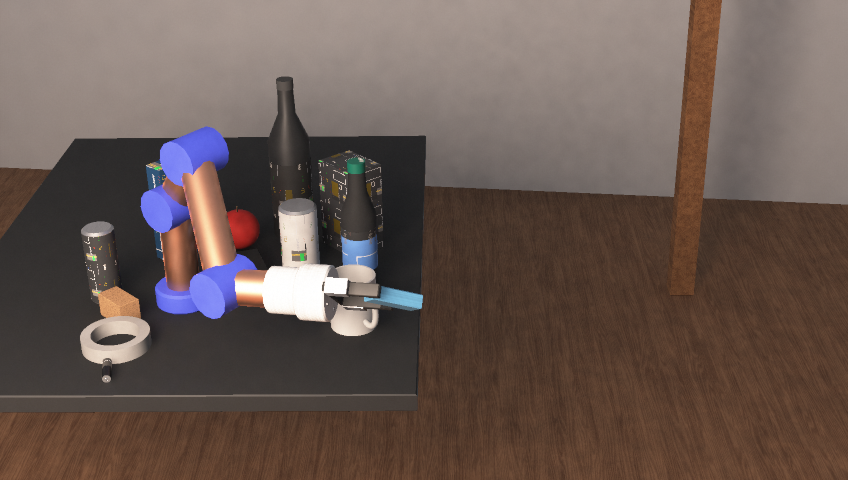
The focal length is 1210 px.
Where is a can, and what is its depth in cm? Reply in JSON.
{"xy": [101, 258], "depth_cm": 199.0}
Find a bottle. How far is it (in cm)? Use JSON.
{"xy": [359, 220], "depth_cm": 199.4}
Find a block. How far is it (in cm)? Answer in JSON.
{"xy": [398, 299], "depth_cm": 173.4}
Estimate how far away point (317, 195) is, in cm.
242.3
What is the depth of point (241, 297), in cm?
177.2
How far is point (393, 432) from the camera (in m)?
3.068
